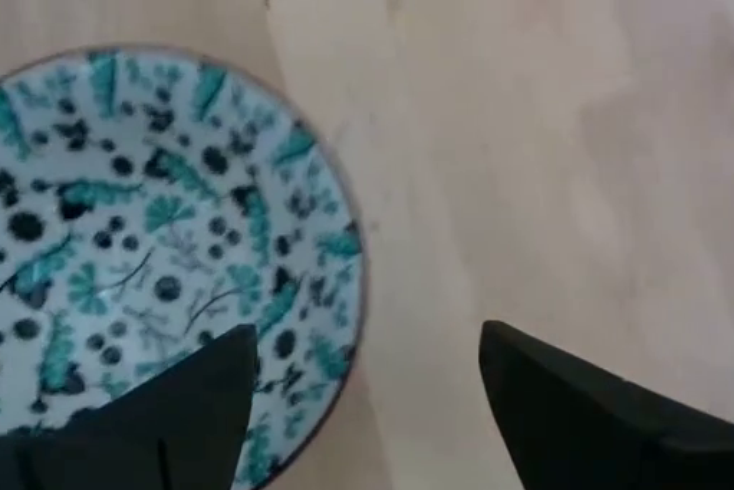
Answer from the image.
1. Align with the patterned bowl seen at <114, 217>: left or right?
Left
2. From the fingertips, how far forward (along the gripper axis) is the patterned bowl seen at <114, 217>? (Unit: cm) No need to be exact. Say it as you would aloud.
Six centimetres
